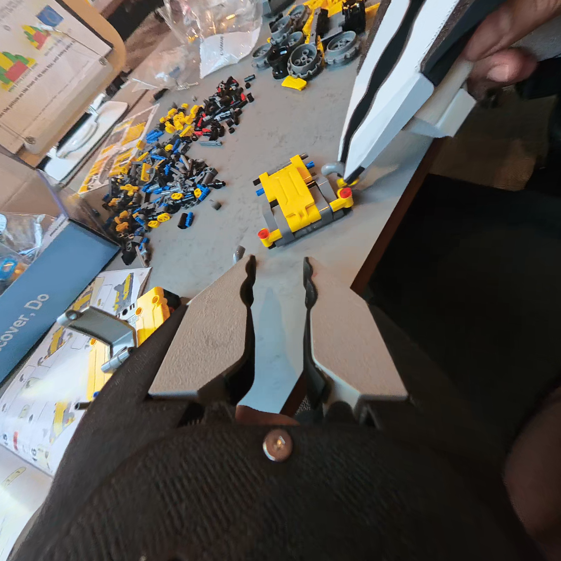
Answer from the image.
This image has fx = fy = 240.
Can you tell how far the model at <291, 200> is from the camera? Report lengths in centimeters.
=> 17.9 cm.
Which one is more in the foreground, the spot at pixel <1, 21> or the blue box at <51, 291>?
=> The blue box at <51, 291>.
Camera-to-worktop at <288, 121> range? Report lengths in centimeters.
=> 25.6 cm.
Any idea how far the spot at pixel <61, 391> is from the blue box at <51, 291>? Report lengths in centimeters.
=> 11.2 cm.
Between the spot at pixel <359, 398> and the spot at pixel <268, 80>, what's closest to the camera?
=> The spot at pixel <359, 398>.
